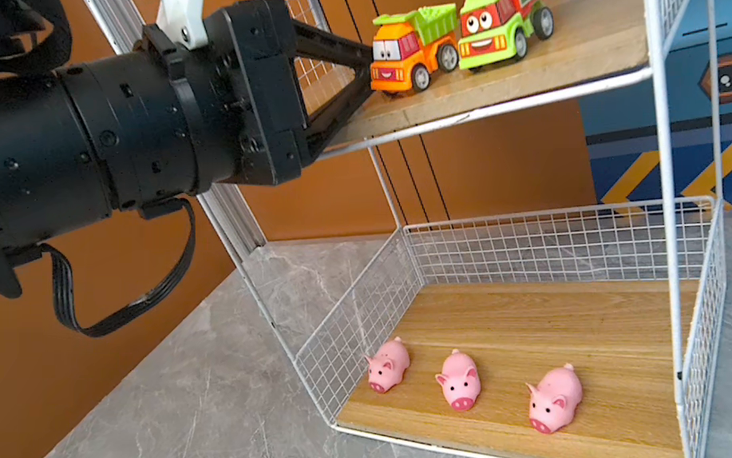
How far from pixel <405, 125> is pixel <106, 400> (centimeters)?
approximately 63.0 centimetres
Which is the more distant of pixel <571, 400> and pixel <106, 400>?
pixel <106, 400>
Estimate depth: pixel <166, 394>. (in centimeters)
approximately 67.0 centimetres
Would pixel <203, 435> be farther from the viewpoint than pixel <728, 288>? (Y/N)
Y
Depth ordering question: pixel <118, 21> in front of pixel <405, 125> relative to the camera? (Y/N)
N
Pixel <166, 394> and pixel <728, 288>: distance (centimeters)?
approximately 61.9 centimetres
